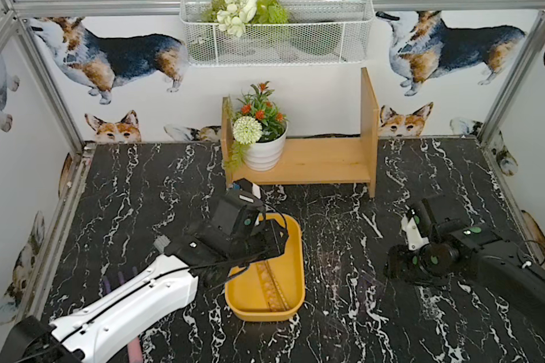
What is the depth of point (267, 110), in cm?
98.3
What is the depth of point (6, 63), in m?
0.932
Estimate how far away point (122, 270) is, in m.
0.980
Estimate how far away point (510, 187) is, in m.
1.189
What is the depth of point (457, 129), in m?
1.277
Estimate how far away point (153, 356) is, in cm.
85.8
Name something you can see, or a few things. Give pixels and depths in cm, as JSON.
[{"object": "green fern white flowers", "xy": [240, 2], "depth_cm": 81.0}, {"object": "white wire basket", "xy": [223, 27], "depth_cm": 84.8}, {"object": "potted flower plant", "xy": [258, 128], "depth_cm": 95.4}]
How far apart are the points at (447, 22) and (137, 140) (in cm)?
88.6
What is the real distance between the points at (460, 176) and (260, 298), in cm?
64.1
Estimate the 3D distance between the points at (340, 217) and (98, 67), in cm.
71.2
